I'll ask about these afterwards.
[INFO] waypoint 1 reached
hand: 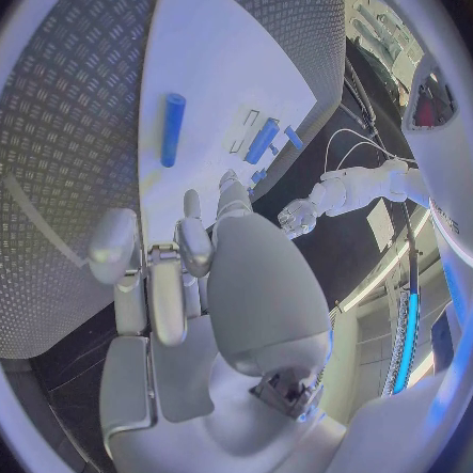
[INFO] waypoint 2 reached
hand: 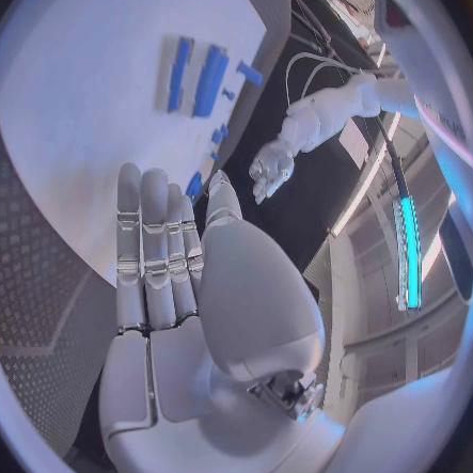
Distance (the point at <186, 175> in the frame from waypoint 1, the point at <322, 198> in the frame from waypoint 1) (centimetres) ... 37.6
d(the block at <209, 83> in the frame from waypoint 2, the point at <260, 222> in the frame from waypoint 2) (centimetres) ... 107.4
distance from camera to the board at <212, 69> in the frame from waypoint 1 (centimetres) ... 8.1
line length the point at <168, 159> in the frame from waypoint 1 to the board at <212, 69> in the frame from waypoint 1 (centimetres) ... 7.0
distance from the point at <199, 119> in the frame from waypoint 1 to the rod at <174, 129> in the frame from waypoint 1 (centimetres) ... 4.0
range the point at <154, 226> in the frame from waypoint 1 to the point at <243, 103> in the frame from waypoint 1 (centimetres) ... 18.3
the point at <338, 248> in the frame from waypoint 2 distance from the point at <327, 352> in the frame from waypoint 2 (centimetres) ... 156.5
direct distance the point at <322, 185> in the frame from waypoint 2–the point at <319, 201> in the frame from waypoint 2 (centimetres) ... 10.7
